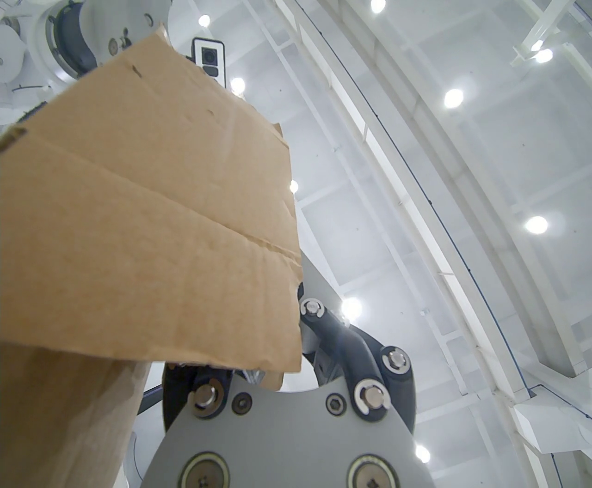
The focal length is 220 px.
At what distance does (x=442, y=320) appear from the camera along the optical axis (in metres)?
4.557

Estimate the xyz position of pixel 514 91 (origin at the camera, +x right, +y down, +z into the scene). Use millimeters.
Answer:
(4264, -2992, 3691)

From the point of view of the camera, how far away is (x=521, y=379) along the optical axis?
3.515 m

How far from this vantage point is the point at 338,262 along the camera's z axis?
219.11 inches

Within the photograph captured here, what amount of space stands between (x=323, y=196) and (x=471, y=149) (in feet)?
9.990

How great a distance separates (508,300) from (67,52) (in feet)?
19.145

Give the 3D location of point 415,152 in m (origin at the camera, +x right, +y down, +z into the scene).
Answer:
(2.511, -1.924, 4.251)

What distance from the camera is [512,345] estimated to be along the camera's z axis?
3.892 metres

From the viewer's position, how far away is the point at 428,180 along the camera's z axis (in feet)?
13.807

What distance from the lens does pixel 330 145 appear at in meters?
5.546

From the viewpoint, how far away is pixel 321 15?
15.550 ft

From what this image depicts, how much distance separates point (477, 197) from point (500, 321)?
239.8 cm

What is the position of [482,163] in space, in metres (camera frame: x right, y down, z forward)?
(3.693, -1.650, 3.991)

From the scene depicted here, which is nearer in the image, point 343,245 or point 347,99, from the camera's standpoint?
point 347,99

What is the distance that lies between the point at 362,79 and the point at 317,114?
1.383 m

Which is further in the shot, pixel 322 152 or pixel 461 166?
pixel 322 152

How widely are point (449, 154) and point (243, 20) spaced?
651.3 cm

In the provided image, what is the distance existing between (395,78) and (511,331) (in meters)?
5.382

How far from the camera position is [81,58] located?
0.164 m

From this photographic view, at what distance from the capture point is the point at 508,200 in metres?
3.903

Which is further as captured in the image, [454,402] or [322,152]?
[322,152]
